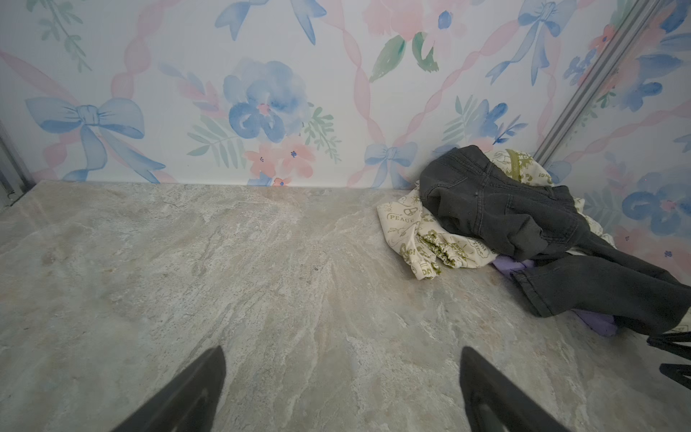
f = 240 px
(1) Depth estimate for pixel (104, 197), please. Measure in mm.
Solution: about 392mm
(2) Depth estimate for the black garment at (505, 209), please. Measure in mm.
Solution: about 443mm
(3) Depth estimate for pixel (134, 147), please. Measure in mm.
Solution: about 430mm
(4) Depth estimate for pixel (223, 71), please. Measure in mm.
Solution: about 407mm
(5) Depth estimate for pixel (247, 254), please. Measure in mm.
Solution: about 363mm
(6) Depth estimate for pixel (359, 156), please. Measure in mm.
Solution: about 574mm
